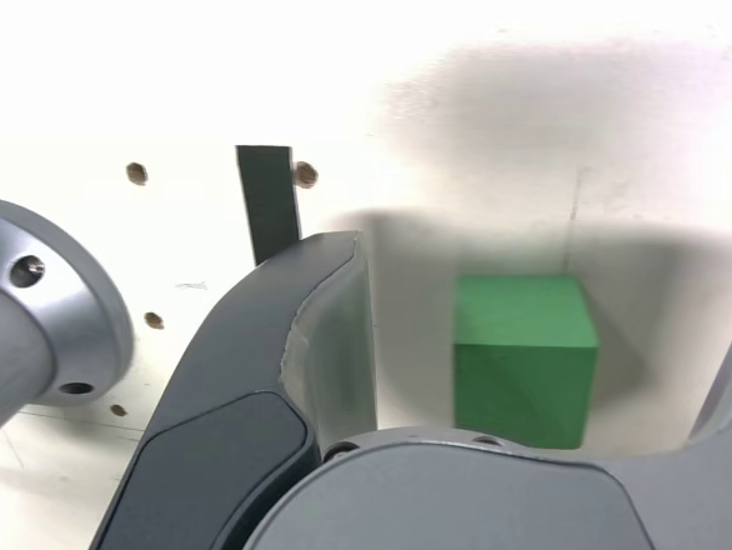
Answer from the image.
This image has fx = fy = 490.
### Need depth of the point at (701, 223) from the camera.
It's about 14.8 cm away.

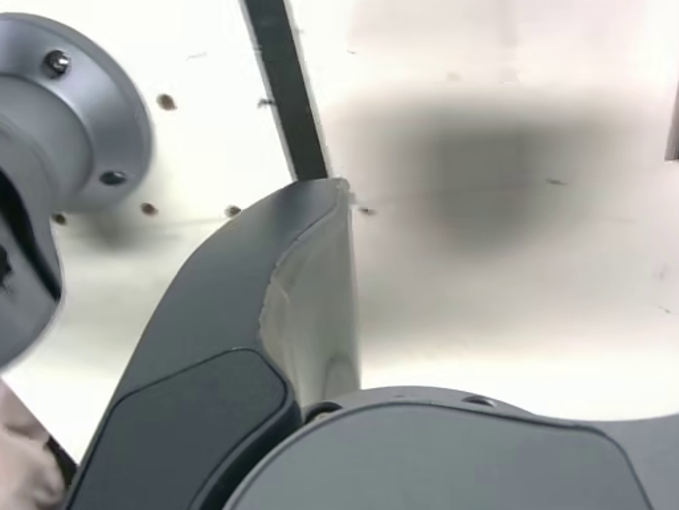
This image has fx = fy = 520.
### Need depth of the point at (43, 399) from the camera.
It's about 43.0 cm away.

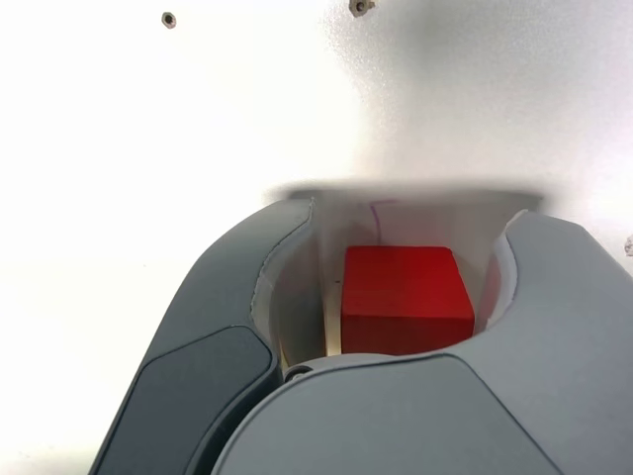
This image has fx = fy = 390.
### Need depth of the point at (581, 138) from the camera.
It's about 12.3 cm away.

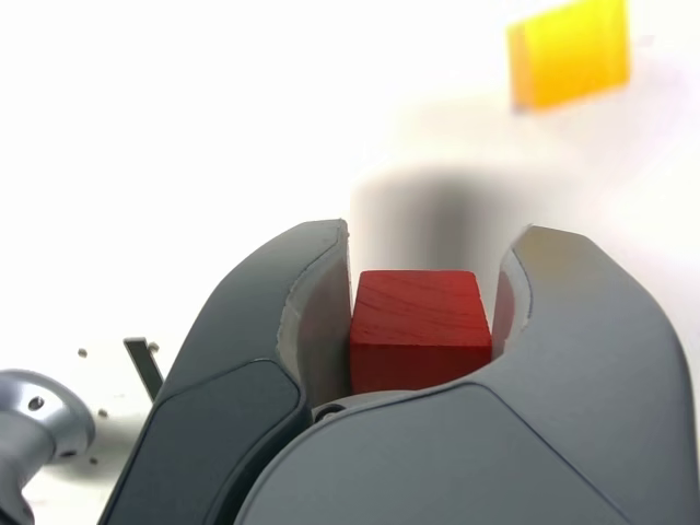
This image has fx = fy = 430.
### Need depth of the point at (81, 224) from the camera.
It's about 29.1 cm away.

